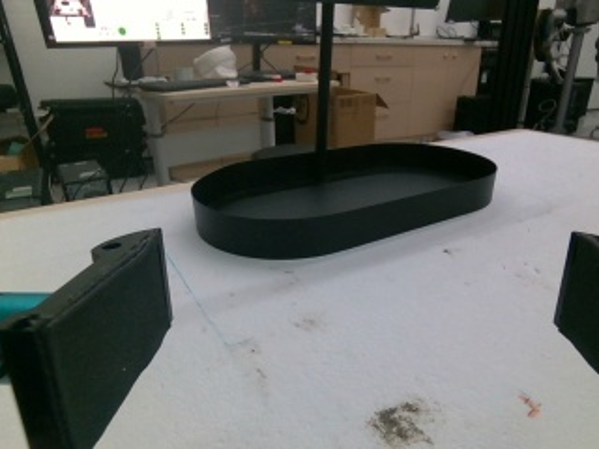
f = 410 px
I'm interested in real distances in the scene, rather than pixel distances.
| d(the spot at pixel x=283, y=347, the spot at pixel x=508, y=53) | 1653 millimetres. |
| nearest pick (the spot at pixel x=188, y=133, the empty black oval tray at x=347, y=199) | The empty black oval tray at x=347, y=199. |
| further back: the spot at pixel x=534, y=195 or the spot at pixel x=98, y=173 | The spot at pixel x=98, y=173. |
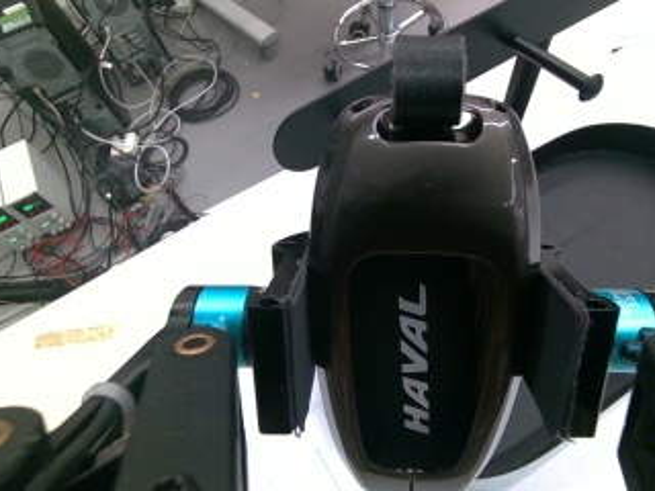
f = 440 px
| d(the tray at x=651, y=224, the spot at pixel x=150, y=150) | 1301 millimetres. |
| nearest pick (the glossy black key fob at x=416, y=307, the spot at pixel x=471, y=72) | The glossy black key fob at x=416, y=307. |
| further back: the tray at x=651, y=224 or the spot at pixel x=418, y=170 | The tray at x=651, y=224. |
